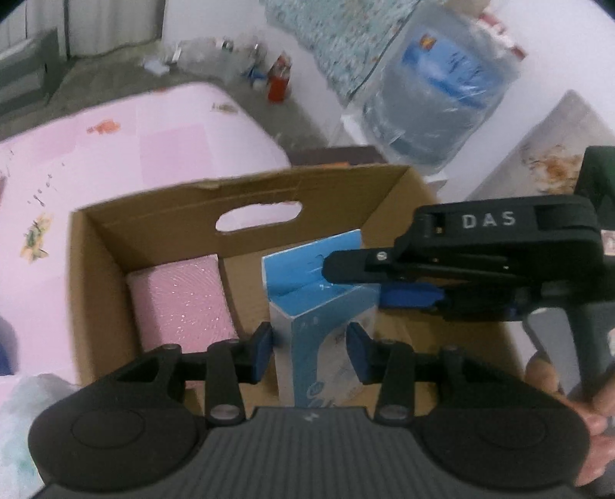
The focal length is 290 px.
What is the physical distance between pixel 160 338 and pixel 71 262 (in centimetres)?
9.5

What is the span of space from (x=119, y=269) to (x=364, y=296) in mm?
190

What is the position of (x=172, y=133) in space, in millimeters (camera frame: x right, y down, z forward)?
(-192, -178, 338)

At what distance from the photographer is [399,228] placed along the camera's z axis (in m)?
0.284

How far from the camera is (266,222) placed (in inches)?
10.32

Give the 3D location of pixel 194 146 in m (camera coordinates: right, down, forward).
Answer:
(-0.152, -0.152, 0.338)

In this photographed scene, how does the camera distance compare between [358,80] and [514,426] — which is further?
[358,80]

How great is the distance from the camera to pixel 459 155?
2.189 ft

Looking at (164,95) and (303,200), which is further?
(164,95)

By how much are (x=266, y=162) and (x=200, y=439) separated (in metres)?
0.373

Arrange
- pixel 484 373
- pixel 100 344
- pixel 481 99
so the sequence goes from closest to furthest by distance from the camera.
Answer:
pixel 484 373 → pixel 100 344 → pixel 481 99

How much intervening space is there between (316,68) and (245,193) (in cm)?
118.9

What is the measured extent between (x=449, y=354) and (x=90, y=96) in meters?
1.697

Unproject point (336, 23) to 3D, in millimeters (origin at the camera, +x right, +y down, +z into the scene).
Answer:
(105, -928, 827)

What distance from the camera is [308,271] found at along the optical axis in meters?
0.153

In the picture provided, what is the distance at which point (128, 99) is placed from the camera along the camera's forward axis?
35.3 cm

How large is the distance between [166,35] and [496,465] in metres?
2.135

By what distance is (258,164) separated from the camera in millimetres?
365

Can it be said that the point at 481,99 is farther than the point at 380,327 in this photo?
Yes

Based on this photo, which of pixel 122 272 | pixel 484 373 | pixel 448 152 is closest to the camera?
pixel 484 373

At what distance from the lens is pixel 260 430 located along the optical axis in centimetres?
5.4

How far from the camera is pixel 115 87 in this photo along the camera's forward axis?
40.47 inches

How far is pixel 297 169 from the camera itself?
0.679 ft
